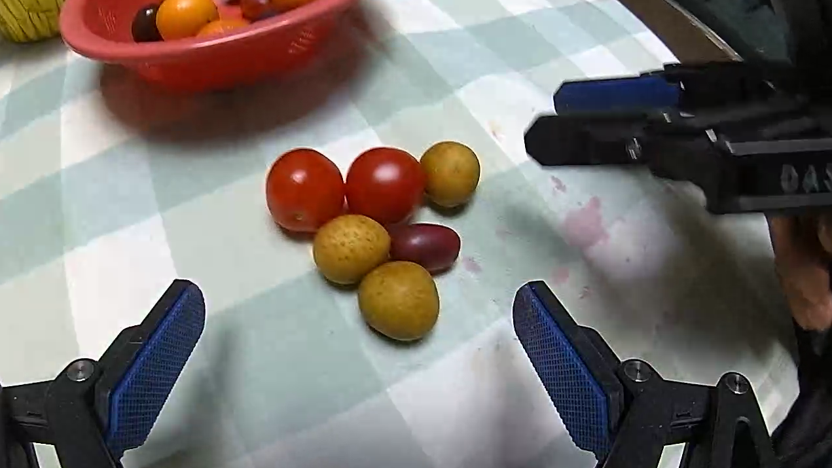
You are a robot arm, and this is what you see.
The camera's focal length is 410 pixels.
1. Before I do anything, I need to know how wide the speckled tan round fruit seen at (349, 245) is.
~26mm.
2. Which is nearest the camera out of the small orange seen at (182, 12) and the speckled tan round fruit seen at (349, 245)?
The speckled tan round fruit.
